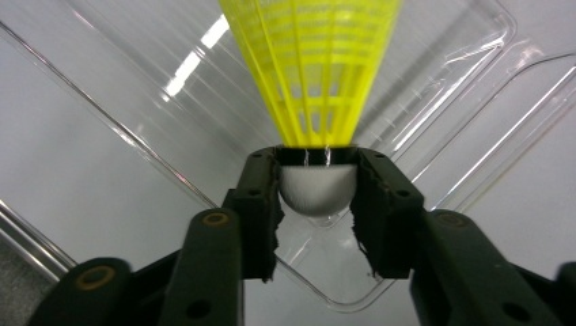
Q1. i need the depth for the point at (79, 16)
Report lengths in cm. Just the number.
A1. 15.7

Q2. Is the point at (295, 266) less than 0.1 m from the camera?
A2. No

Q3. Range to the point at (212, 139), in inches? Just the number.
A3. 6.6

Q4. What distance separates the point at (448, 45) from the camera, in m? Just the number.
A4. 0.157

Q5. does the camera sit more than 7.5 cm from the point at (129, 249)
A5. Yes

